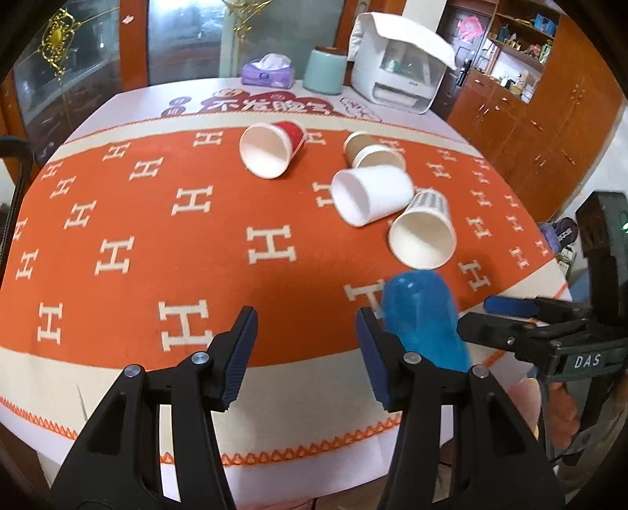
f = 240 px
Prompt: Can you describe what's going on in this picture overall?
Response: Several paper cups and a translucent blue cup lie on a table covered by an orange cloth with a cream H pattern. A tissue pack, a teal container and a white appliance stand at the far side, with wooden cabinets and glass-paned doors in the background. Black gripper fingers reach in from the bottom, and another gripper is at the right.

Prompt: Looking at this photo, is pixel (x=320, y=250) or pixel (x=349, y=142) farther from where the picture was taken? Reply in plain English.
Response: Looks like pixel (x=349, y=142).

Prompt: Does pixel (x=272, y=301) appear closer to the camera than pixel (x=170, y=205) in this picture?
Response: yes

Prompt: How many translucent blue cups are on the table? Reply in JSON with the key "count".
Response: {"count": 1}

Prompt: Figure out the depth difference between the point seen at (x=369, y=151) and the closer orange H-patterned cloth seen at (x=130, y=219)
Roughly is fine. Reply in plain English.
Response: Something like 53 mm.

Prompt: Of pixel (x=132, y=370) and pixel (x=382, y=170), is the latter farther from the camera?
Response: yes

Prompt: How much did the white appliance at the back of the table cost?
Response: The photo doesn't show its price, so I can't tell.

